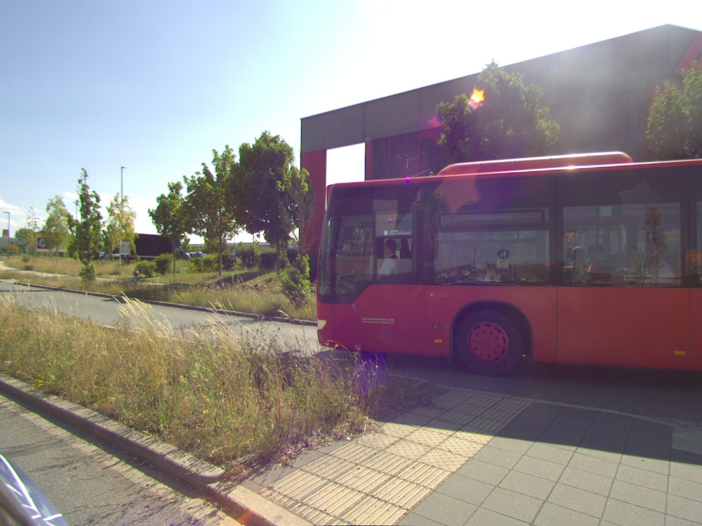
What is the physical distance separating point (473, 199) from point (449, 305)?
1.46m

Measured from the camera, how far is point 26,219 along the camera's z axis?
5373 centimetres

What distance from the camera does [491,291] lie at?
585 centimetres

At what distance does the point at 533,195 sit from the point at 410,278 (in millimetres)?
1987

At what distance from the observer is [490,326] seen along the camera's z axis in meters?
5.84

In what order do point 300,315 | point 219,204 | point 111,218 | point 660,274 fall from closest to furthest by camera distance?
point 660,274 → point 300,315 → point 219,204 → point 111,218

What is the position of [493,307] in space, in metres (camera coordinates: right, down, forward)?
(1.93, 0.58, 5.84)

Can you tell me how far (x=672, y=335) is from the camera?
518 centimetres

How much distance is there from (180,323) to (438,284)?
818 centimetres

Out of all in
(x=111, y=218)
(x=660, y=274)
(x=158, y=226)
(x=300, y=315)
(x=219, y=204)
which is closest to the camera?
(x=660, y=274)

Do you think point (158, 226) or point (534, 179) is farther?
point (158, 226)

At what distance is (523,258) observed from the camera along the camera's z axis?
5.95 m

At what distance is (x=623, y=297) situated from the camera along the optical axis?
5.33 metres

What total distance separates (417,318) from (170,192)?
28987 mm

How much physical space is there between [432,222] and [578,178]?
1.99 m

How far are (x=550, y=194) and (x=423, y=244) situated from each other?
1.91m

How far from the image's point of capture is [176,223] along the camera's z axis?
101ft

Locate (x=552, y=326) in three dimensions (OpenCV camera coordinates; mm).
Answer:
(2614, 803, 5608)

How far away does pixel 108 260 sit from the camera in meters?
57.2

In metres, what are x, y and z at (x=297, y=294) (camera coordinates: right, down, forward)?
(-1.69, 0.98, 13.88)

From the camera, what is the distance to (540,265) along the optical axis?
18.9 ft

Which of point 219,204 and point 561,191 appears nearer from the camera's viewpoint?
point 561,191
